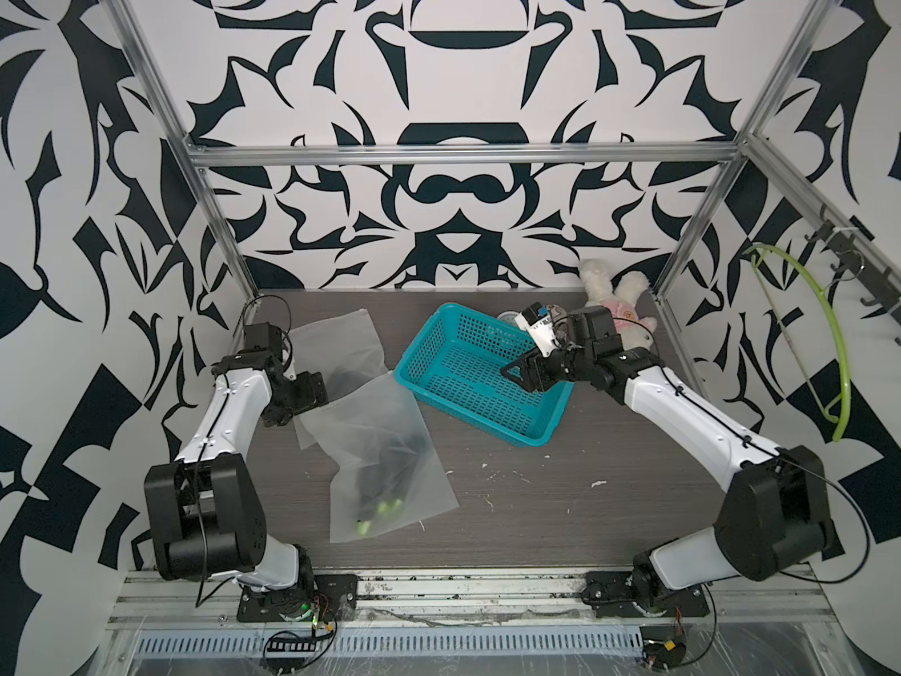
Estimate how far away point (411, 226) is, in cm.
110.8
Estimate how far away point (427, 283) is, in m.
1.242
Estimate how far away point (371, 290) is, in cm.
124.8
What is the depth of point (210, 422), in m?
0.511
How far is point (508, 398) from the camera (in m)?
1.004
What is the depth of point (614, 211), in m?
1.079
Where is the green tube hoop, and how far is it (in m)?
(765, 248), 0.851 m
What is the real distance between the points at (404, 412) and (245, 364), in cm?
41.5
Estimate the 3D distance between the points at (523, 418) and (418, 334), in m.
0.304
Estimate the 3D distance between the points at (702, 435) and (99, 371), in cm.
89.1
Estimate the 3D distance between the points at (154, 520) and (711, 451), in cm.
59.5
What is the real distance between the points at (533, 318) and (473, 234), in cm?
45.3
